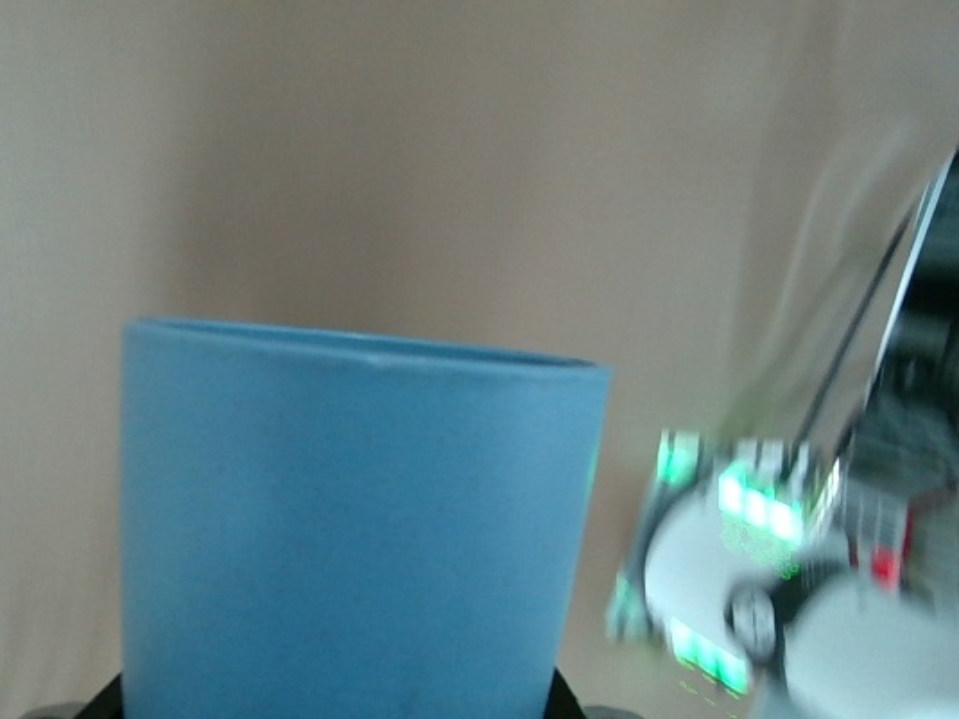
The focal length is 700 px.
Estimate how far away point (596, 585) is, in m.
0.622
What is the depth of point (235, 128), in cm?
41.4
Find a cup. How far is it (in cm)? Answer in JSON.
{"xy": [361, 560], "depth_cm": 9.2}
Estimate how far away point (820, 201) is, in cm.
61.2
